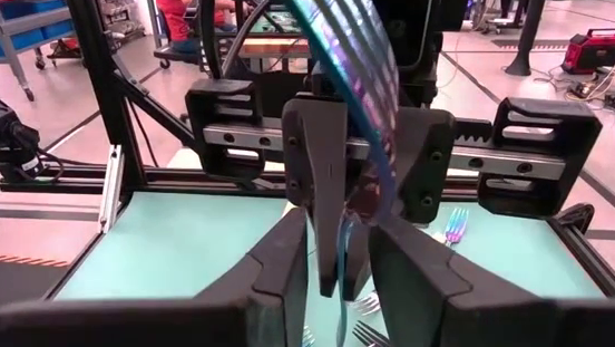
How far away does the spot at pixel (493, 40) sit from the point where this was shot?
A: 497 cm
B: 803 cm
A
The spot at pixel (493, 40) to the spot at pixel (431, 38), how far?
A: 885 cm
B: 568 cm
B
Where along the depth axis is the spot at pixel (65, 28), counting from the camera?
A: 176 cm
B: 367 cm
B
Which one is less deep in the scene, the spot at pixel (393, 282) or the spot at pixel (6, 289)?
A: the spot at pixel (6, 289)
B: the spot at pixel (393, 282)
B
What's the camera's distance to the spot at pixel (46, 211)?
A: 1973 cm
B: 909 cm
C: 419 cm
D: 193 cm
D
Give the depth of the spot at pixel (588, 132) relative to the camera.
A: 16 cm
B: 56 cm
C: 30 cm
A
What's the depth to the spot at pixel (431, 38)?
A: 10 cm
B: 6 cm
C: 17 cm
C
Distance of the spot at pixel (588, 132) relative to the spot at pixel (65, 28)?
A: 298 cm
B: 467 cm
B
